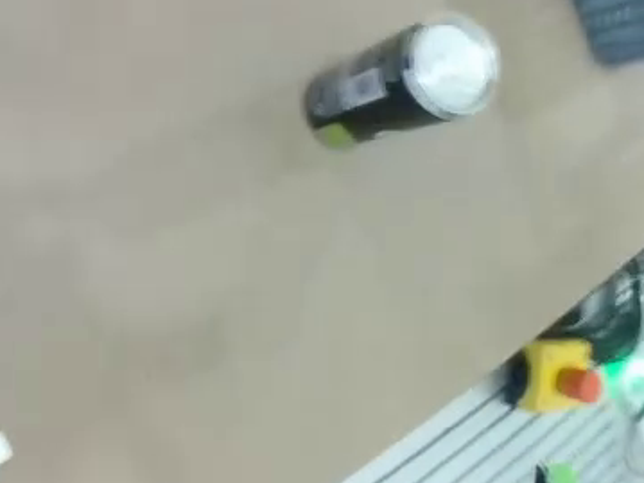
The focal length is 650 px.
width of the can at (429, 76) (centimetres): 5
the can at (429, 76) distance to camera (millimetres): 313
